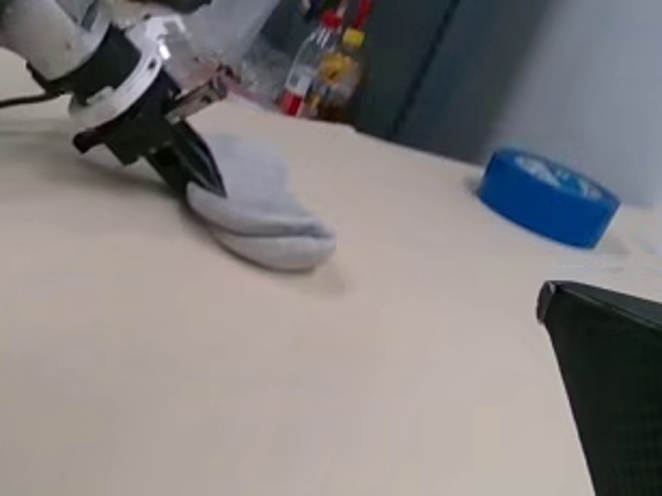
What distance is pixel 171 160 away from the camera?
0.496 m

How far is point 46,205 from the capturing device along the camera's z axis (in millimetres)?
447

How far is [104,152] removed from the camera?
0.548 meters

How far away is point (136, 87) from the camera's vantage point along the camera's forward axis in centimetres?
45.3

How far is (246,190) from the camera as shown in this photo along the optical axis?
1.662 ft

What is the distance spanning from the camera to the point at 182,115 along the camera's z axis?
1.558 ft

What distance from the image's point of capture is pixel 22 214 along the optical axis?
0.427 meters

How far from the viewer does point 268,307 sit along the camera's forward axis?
0.444 metres

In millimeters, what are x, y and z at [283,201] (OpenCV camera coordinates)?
(-29, -27, 505)

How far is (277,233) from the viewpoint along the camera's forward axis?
1.566 feet
